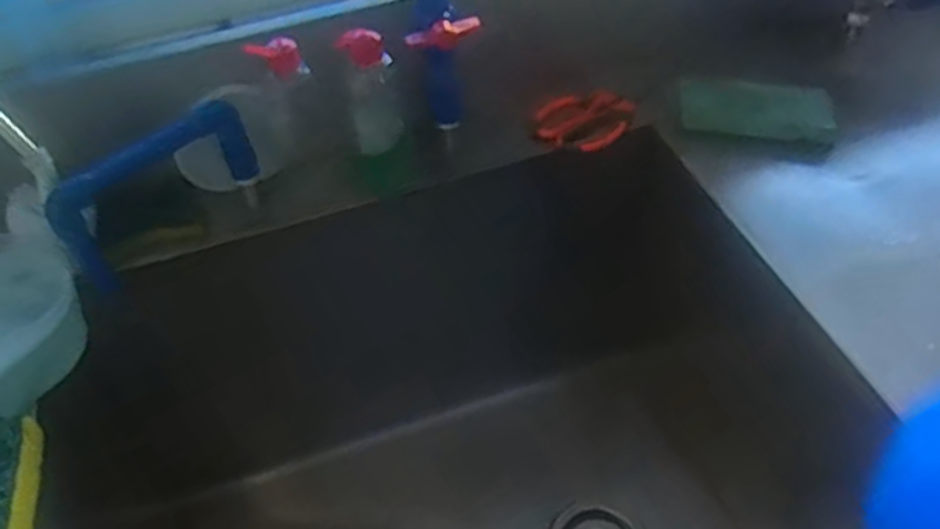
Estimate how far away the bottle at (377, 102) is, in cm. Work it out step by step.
Edges: (359, 28), (391, 195)
Actual span ≈ 15.4 cm
Span in the image = √((391 − 359)² + (195 − 28)²) = 170 px
Focal length ≈ 810 px
Distance = focal length × actual span ÷ span in the image = 810 × 15.4 ÷ 170 = 73.4 cm
